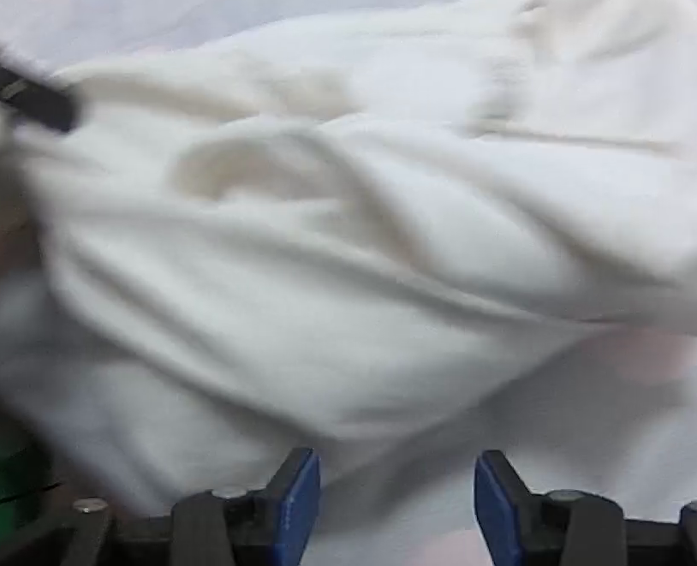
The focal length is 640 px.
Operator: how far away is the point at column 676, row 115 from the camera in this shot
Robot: 31.3 centimeters.
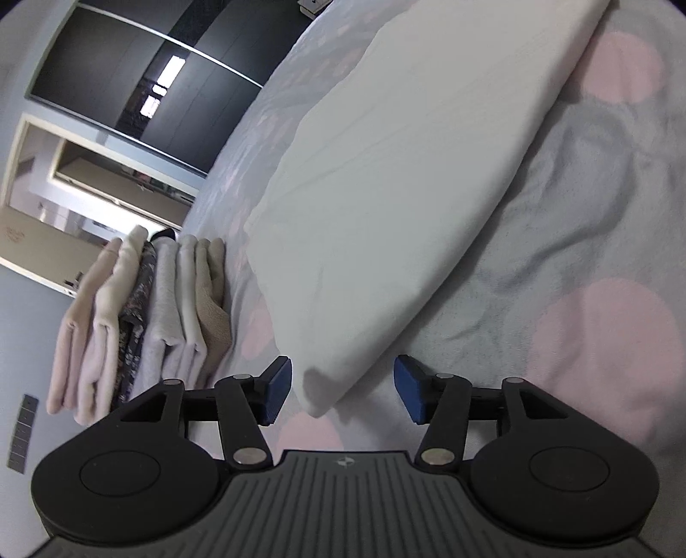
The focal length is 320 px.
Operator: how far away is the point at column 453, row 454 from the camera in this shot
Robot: 6.1 centimeters.
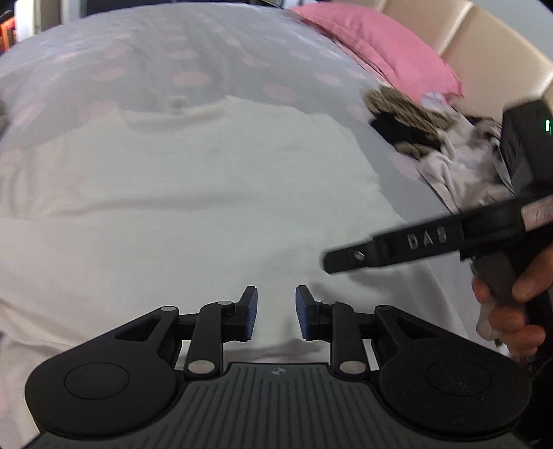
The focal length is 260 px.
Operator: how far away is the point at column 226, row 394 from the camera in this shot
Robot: 5.0 centimeters.
